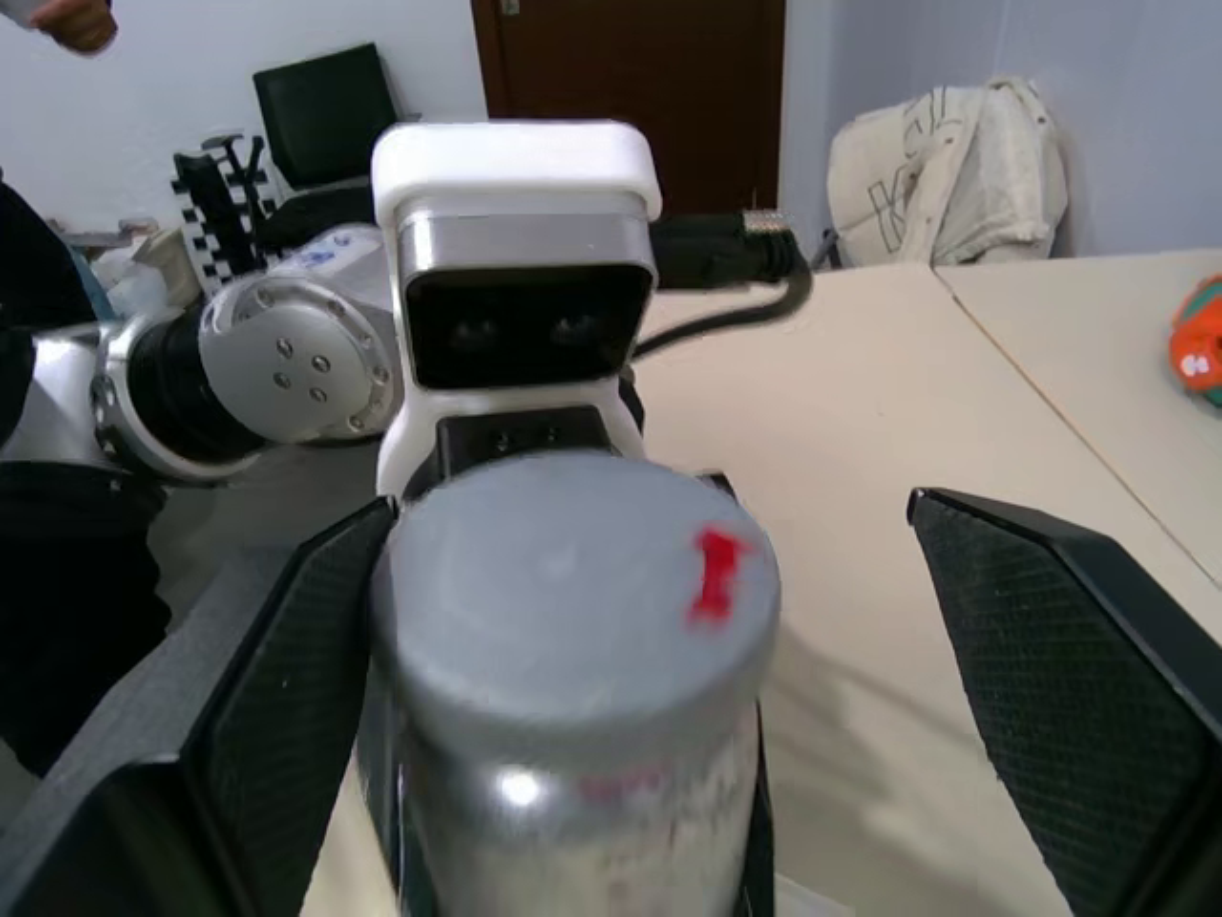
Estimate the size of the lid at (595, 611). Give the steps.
Real size ≈ 4.4 cm
Edge pixels: (375, 611), (778, 611)
Size in pixels = 778 - 375 = 403 px
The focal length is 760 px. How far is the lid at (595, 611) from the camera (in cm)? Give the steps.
Depth = focal length * real size / size in pixels = 760 * 4.4 / 403 = 8.3 cm
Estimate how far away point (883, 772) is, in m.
0.277
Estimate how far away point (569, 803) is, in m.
0.073
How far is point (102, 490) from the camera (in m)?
0.270
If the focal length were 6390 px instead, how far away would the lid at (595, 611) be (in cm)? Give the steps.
Depth = focal length * real size / size in pixels = 6390 * 4.4 / 403 = 69.8 cm
